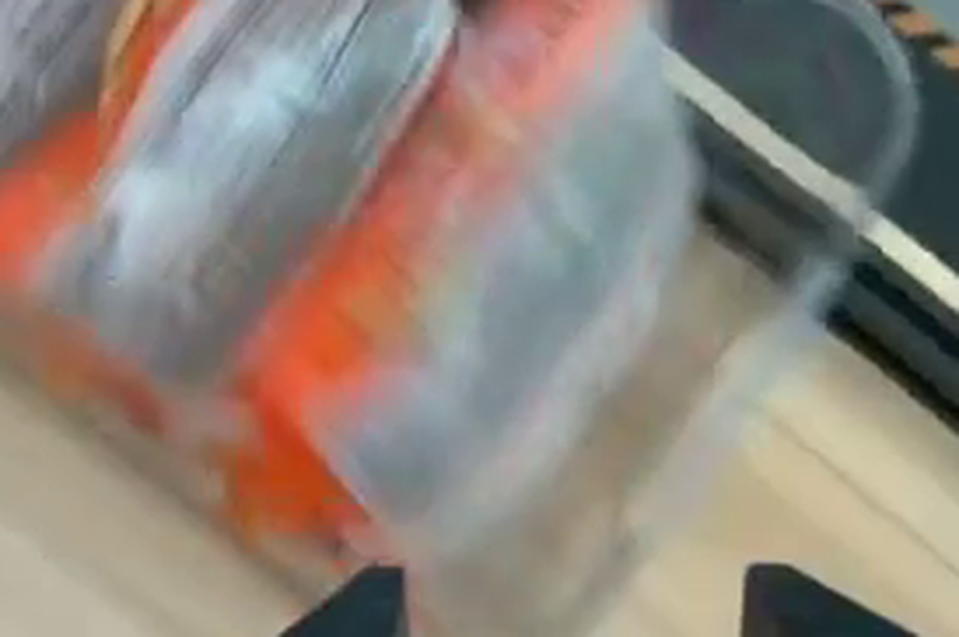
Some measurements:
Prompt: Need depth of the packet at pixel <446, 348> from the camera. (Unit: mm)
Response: 226 millimetres

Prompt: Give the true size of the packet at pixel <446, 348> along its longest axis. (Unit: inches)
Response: 5 inches

